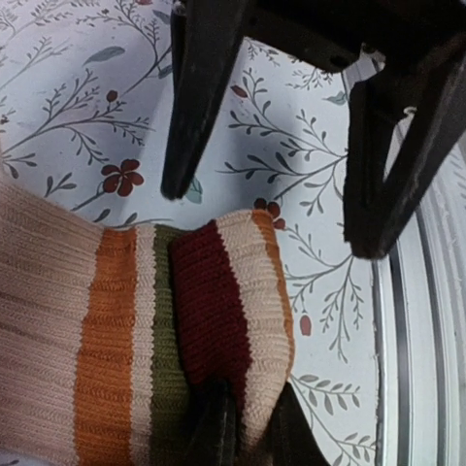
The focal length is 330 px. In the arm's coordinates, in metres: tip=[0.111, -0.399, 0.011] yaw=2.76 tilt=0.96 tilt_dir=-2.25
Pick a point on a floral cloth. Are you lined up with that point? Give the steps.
Floral cloth: pixel (73, 73)
Going straight down, the gripper lands at: (253, 395)
Offset right in the image ≈ -0.091 m
Offset up in the image ≈ 0.137 m
Image right, in the arm's axes = (cos(yaw), sin(yaw)) = (cos(2.76), sin(2.76)) = (-0.928, 0.372)
Image up, in the arm's axes = (-sin(yaw), cos(yaw)) = (-0.372, -0.928)
Move = offset right × image right + offset up × image up = -0.091 × (-0.928, 0.372) + 0.137 × (-0.372, -0.928) = (0.033, -0.161) m
Target = tip + move = (0.111, -0.399) + (0.033, -0.161) = (0.144, -0.560) m
Length of the move = √(0.033² + (-0.161)²) = 0.164 m
Lined up (within 0.02 m)? 0.164 ≥ 0.02, so no
